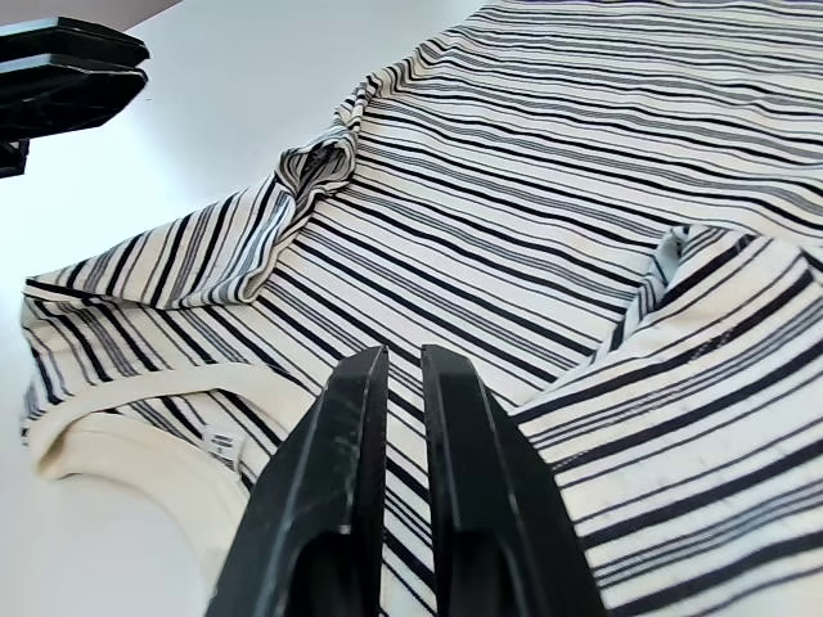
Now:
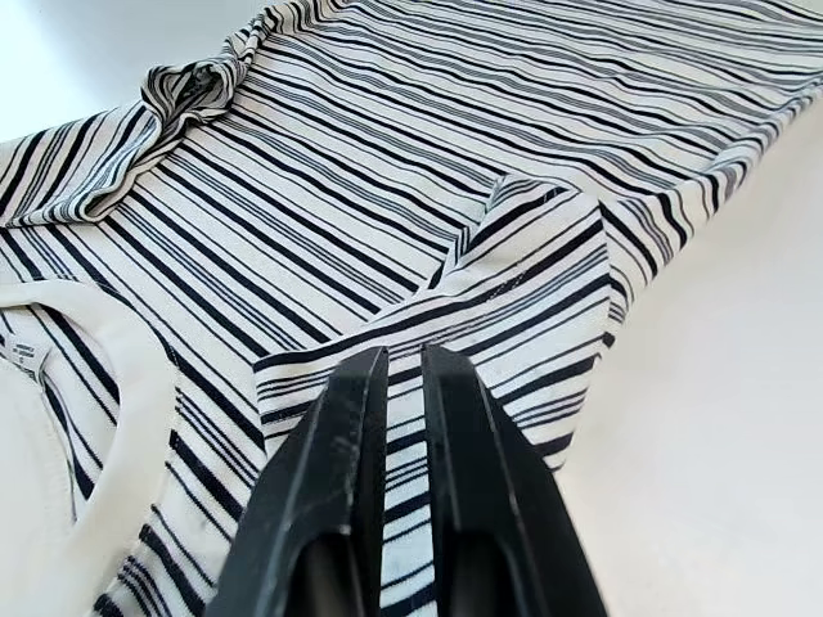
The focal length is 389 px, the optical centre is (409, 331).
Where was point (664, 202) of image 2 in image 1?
out of view
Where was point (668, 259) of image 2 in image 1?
out of view
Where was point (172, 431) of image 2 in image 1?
hidden
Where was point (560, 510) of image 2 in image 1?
on the gripper
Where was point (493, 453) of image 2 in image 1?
on the gripper
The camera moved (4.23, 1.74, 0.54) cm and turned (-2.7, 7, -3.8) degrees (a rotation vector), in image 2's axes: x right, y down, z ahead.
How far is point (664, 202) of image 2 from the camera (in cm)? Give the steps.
Match in image 1: out of view, so can't triangulate
Estimated depth ≈ 15.5 cm
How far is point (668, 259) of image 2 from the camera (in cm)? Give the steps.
Match in image 1: out of view, so can't triangulate
Estimated depth ≈ 15.2 cm
